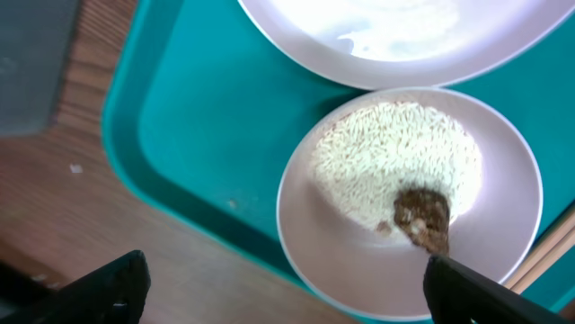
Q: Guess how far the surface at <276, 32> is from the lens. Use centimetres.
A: 15.5 cm
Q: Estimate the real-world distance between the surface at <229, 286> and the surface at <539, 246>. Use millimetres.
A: 215 mm
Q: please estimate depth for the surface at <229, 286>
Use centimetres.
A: 23.1 cm
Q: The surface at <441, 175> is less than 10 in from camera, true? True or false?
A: true
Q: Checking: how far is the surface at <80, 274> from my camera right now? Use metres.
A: 0.249 m
